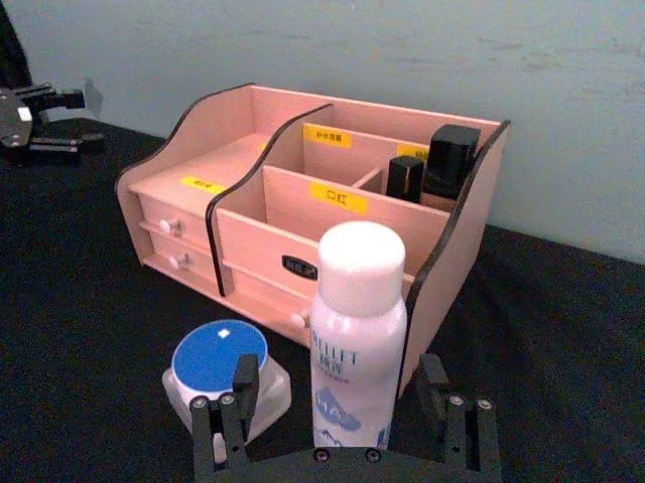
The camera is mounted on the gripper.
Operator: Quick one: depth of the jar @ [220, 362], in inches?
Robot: 8.8
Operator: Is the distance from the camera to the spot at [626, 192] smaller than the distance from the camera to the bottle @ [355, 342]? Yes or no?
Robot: No
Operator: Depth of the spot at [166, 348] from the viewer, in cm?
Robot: 30.2
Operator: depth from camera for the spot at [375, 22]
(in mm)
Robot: 424
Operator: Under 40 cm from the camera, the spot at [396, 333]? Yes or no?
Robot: Yes
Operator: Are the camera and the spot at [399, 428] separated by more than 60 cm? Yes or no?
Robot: No
